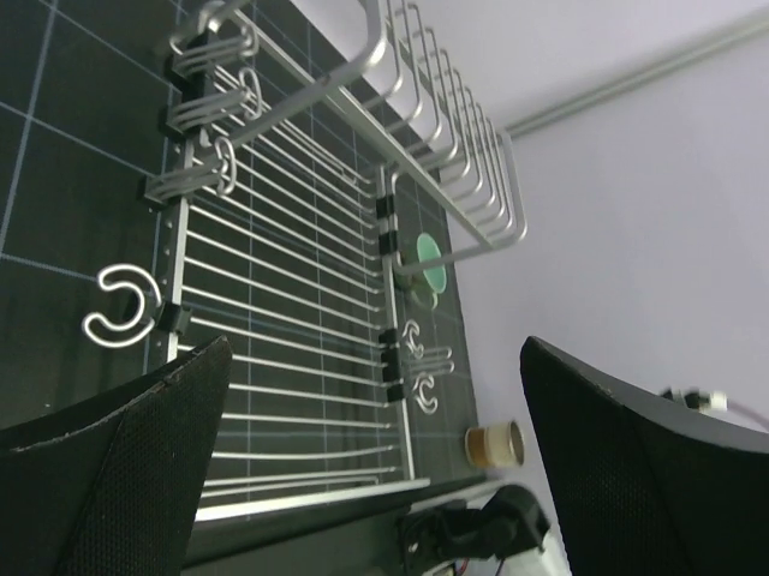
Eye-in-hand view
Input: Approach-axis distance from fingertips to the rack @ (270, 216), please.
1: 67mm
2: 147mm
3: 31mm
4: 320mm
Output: 4: 320mm
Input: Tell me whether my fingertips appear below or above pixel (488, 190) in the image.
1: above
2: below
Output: 2: below
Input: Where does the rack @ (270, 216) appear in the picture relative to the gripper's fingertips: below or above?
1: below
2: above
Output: 2: above
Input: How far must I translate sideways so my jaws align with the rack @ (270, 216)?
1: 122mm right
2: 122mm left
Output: 2: 122mm left
